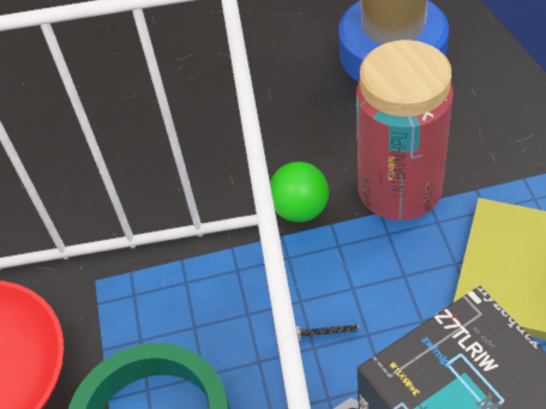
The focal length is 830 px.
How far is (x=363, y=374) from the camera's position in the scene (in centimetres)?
28.7

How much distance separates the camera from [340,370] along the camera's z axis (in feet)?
1.73

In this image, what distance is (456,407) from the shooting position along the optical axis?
275 millimetres

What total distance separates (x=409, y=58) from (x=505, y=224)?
0.14 metres

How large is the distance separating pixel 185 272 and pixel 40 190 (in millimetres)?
144

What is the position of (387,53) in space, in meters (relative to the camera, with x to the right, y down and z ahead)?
(0.072, -0.095, 0.523)

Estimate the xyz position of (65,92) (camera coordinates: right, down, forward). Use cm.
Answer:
(-17.5, -9.4, 70.8)

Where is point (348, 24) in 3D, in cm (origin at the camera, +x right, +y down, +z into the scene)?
(6.1, -14.6, 67.6)

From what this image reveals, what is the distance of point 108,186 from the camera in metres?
0.55

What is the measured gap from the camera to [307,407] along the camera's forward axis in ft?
0.95

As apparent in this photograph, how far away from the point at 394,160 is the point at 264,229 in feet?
0.72

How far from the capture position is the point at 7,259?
595 millimetres

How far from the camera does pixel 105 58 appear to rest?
730 mm

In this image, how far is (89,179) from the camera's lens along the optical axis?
2.119 ft

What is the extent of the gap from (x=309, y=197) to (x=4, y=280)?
0.23 metres

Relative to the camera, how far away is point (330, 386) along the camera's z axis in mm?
521
